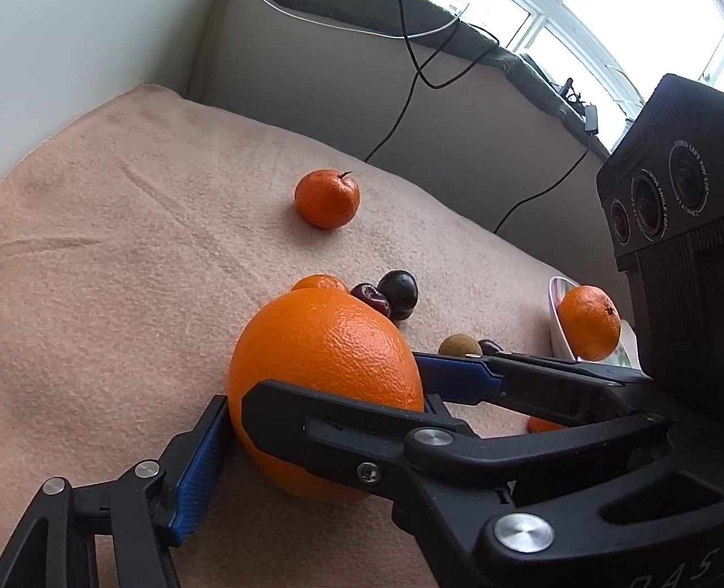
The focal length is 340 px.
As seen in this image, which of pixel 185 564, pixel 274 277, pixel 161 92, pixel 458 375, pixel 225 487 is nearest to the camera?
pixel 185 564

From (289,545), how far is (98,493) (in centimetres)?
6.9

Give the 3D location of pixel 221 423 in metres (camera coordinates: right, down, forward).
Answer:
(-0.042, 0.040, 0.093)

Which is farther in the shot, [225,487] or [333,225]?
[333,225]

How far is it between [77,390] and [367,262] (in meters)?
0.17

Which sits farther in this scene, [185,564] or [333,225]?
[333,225]

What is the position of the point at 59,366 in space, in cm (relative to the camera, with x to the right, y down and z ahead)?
(-11.0, 2.5, 8.7)

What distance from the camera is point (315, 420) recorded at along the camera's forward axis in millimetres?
72

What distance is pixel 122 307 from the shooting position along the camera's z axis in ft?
0.39

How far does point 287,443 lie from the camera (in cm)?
7.4

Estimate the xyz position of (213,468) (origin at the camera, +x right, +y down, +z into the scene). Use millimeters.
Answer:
(-42, 50, 83)

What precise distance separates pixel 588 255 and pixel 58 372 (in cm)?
75.6

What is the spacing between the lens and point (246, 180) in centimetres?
21.0

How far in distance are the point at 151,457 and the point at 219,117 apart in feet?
0.88

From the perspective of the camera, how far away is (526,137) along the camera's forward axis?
1.364ft

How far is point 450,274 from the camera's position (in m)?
0.26

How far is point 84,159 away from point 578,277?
783mm

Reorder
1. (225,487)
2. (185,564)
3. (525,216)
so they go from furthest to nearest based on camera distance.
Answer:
(525,216) > (225,487) > (185,564)

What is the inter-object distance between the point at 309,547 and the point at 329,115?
440mm

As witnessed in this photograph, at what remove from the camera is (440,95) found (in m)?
0.38

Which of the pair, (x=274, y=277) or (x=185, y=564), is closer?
(x=185, y=564)

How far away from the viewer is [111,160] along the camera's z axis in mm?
161

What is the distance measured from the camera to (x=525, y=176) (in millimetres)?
461
